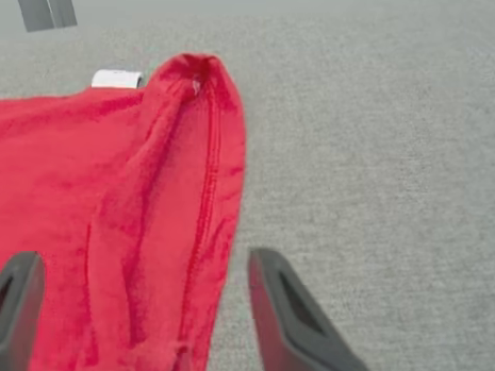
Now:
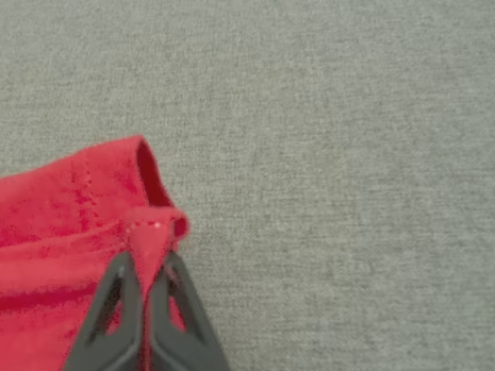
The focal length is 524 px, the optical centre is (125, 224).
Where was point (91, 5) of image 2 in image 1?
[115, 56]
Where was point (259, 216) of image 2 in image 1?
[261, 188]
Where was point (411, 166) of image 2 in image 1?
[361, 155]
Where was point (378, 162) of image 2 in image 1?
[339, 153]
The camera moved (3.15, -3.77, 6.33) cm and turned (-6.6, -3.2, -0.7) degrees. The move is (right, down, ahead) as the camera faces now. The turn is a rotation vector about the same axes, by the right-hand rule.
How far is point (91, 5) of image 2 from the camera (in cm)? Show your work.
In image 1: (115, 56)
Lens distortion: small
Corrected for the turn = (115, 56) rotated by (6.6, 3.2, 0.7) degrees = (147, -14)
Shift in x = 147 - 91 = 56 px
Pixels from centre = 147 - 125 = 22 px
Depth = (focal length * move right - pixels from centre * move ahead) / shift = (524 * 3.15 - 22 * 6.33) / 56 = (1650.6 - 139.26) / 56 = 1511.34 / 56 = 27.0 cm
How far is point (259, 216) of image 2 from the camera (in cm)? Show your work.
In image 1: (261, 188)
Lens distortion: small
Corrected for the turn = (261, 188) rotated by (6.6, 3.2, 0.7) degrees = (296, 127)
Shift in y = 127 - 216 = -89 px
Pixels from centre = 127 - 224 = -97 px
Depth = (focal length * move down - pixels from centre * move ahead) / shift = (524 * (-3.77) - (-97) * 6.33) / (-89) = (-1975.48 - (-614.01)) / (-89) = -1361.47 / (-89) = 15.3 cm
